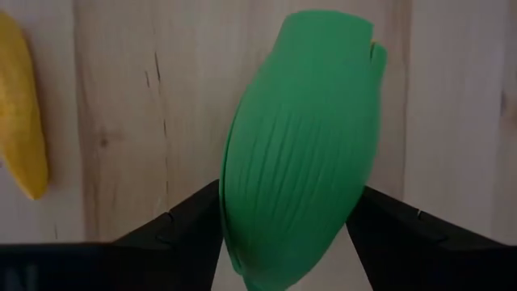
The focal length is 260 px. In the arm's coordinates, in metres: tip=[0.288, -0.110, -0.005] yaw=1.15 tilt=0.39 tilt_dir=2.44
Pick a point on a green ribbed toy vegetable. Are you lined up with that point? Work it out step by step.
Green ribbed toy vegetable: at (302, 142)
Spot straight below the gripper: (284, 193)
Offset right in the image ≈ -0.002 m
Offset up in the image ≈ 0.020 m
Image right, in the arm's axes = (cos(yaw), sin(yaw)) = (cos(1.15), sin(1.15)) = (0.408, 0.913)
Image up, in the arm's axes = (-sin(yaw), cos(yaw)) = (-0.913, 0.408)
Move = offset right × image right + offset up × image up = -0.002 × (0.408, 0.913) + 0.020 × (-0.913, 0.408) = (-0.019, 0.006) m
Target = tip + move = (0.288, -0.110) + (-0.019, 0.006) = (0.269, -0.104) m
Length of the move = √((-0.019)² + 0.006²) = 0.01992 m
Lined up (within 0.02 m)? 0.01992 < 0.02, so yes
